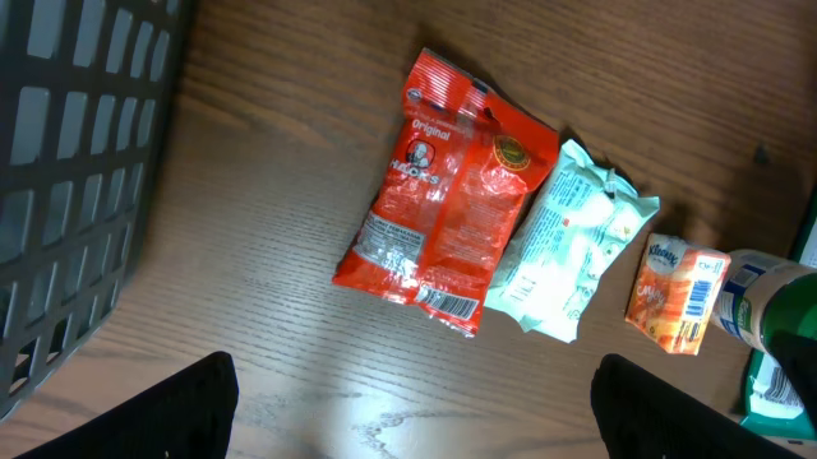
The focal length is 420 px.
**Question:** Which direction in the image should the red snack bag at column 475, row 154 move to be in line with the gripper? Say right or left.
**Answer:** Left

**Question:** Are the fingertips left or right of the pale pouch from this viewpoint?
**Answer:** Left

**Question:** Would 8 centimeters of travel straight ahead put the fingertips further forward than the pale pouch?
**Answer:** No

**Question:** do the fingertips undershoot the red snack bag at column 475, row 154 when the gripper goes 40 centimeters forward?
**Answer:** No

